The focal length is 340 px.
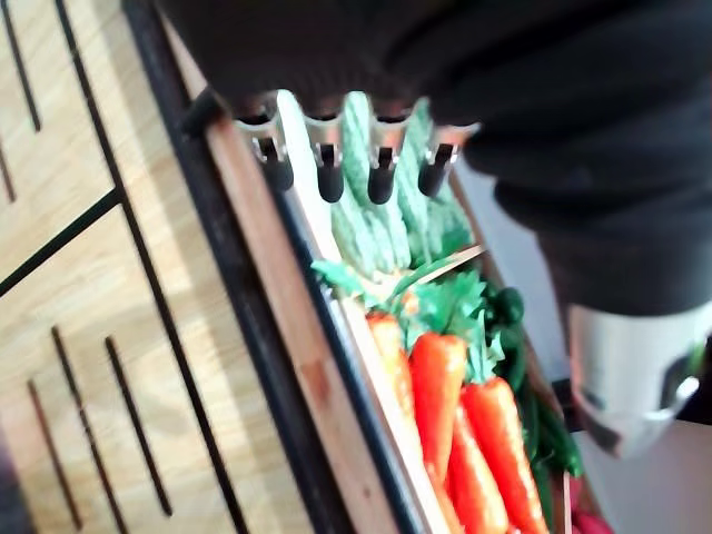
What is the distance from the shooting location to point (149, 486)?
0.236m

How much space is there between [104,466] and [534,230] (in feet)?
1.083

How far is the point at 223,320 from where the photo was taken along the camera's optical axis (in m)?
0.203

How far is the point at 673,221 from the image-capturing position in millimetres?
48

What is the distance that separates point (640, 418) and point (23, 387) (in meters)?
0.414

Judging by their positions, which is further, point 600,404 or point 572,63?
point 600,404

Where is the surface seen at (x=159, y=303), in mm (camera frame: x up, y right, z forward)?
(-17, -137, 224)

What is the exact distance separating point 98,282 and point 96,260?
0.015m

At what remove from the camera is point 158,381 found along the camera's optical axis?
228 mm

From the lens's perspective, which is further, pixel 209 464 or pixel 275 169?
pixel 209 464

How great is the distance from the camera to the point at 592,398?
0.393ft

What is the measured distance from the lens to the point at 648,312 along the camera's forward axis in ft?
0.203

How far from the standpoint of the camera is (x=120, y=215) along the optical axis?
0.759 ft

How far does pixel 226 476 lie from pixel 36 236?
23.9 cm

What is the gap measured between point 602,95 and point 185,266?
0.730 feet

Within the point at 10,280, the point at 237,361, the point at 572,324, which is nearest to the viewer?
the point at 572,324

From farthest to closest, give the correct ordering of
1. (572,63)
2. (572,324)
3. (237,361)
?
(237,361) → (572,324) → (572,63)

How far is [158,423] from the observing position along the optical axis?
9.03 inches

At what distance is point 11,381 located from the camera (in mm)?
282

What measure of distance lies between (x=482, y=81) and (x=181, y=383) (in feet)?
0.795

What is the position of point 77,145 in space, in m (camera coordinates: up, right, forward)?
(0.096, -0.209, 0.243)

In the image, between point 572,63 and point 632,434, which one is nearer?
point 572,63

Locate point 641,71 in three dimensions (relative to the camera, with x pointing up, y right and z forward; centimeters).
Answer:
(2.4, 3.3, 3.9)
